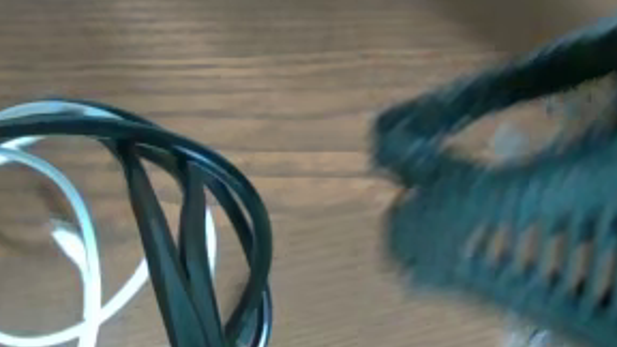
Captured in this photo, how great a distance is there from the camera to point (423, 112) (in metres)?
0.18

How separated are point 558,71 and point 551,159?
51 millimetres

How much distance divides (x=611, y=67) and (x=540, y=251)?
5.6 centimetres

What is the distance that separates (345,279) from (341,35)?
0.14 metres

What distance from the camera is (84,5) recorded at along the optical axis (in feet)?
1.13

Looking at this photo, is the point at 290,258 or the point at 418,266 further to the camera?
the point at 290,258

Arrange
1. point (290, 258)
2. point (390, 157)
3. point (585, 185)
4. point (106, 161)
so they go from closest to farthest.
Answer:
point (585, 185) < point (390, 157) < point (106, 161) < point (290, 258)

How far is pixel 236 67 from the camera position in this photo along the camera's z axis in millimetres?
378

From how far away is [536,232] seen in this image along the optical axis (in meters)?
0.14

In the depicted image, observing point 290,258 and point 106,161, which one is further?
point 290,258

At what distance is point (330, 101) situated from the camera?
40.1 centimetres

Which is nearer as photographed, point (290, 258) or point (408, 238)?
point (408, 238)

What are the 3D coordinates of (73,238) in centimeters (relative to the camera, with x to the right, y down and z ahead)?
(-11.2, 3.1, 32.0)

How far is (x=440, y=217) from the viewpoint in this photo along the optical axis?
0.14 m

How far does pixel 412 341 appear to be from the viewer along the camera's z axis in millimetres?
396

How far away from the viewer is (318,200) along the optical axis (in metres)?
0.39

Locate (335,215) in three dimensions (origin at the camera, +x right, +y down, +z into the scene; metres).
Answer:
(0.013, 0.023, 0.388)

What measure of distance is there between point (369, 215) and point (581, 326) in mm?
260

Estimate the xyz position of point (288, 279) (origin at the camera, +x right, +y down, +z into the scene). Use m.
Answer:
(-0.012, 0.056, 0.368)

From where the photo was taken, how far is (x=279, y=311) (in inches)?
14.27

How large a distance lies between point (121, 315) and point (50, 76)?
12.2 centimetres

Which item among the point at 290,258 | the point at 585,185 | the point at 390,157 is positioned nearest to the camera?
the point at 585,185

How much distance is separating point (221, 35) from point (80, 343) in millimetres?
178
